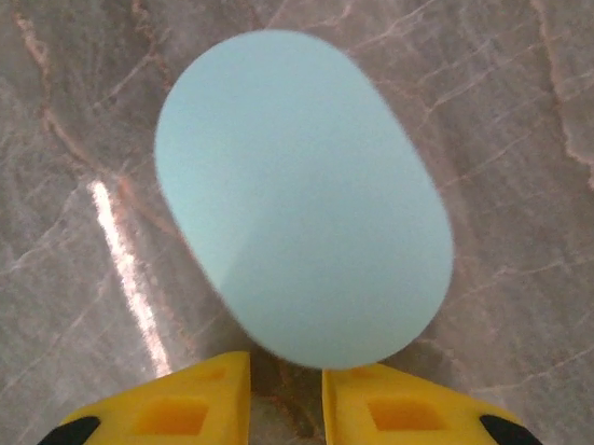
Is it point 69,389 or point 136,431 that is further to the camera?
point 69,389

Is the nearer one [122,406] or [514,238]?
[122,406]

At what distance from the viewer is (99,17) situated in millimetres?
94

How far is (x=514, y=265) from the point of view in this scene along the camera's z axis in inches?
3.57

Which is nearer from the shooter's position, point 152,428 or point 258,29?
point 152,428

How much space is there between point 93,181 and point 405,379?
0.262 feet

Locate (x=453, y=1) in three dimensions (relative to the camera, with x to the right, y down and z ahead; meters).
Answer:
(0.033, -0.047, 0.088)

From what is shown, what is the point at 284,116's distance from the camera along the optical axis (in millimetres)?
66

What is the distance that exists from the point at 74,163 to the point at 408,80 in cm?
7.8

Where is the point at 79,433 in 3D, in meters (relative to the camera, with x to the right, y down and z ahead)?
(-0.031, 0.030, 0.059)

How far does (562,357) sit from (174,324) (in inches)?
3.37

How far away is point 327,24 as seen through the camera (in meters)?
0.090

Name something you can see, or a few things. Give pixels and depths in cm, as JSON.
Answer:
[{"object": "case", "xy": [303, 194], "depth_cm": 6.6}]

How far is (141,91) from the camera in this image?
0.095m

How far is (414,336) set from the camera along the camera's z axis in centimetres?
6.8

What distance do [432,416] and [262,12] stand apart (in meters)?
0.086

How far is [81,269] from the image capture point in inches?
3.88

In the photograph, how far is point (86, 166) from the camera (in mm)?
97
